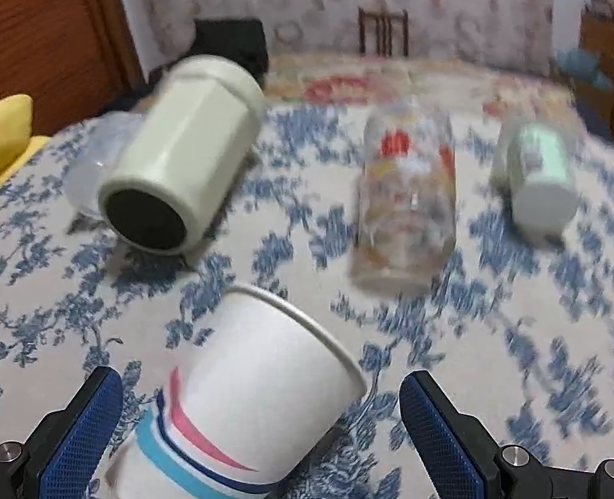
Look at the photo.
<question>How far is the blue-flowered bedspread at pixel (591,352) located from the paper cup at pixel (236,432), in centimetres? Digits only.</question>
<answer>19.2</answer>
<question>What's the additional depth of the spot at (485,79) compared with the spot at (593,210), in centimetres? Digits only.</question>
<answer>87.2</answer>
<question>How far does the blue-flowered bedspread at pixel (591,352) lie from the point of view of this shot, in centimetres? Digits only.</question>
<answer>17.1</answer>
